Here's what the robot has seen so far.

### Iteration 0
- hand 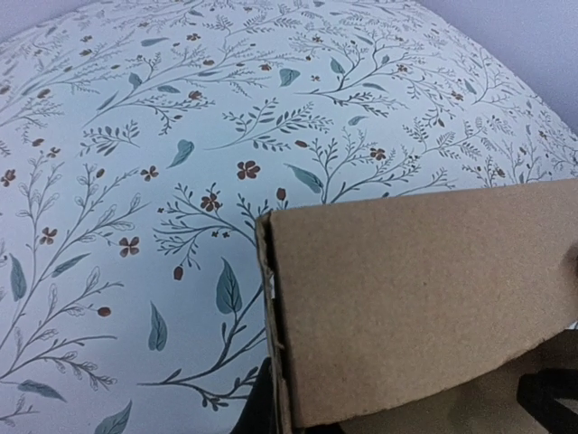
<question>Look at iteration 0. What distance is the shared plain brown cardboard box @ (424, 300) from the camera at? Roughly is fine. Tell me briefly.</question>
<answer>6 cm or so.</answer>
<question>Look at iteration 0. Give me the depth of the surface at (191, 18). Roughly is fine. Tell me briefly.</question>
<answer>About 32 cm.</answer>

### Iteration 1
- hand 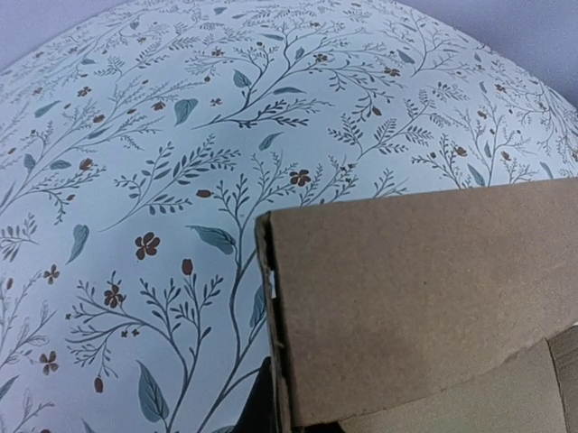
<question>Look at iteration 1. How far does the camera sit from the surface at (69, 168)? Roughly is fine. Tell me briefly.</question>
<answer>Looks like 19 cm.</answer>
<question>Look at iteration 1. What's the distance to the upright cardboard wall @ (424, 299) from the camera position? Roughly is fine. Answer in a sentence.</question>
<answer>It's 6 cm away.</answer>
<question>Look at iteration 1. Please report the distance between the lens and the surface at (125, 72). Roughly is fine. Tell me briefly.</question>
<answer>26 cm.</answer>
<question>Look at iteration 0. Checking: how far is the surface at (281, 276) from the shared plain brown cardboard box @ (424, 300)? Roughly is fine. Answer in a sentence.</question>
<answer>The distance is about 3 cm.</answer>
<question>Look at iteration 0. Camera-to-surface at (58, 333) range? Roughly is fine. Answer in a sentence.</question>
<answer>Its depth is about 13 cm.</answer>
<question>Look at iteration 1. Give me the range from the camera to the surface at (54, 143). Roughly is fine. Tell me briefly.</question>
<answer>About 21 cm from the camera.</answer>
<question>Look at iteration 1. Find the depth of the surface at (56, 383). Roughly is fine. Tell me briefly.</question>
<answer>About 12 cm.</answer>
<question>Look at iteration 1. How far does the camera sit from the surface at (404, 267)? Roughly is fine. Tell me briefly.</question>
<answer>Approximately 7 cm.</answer>
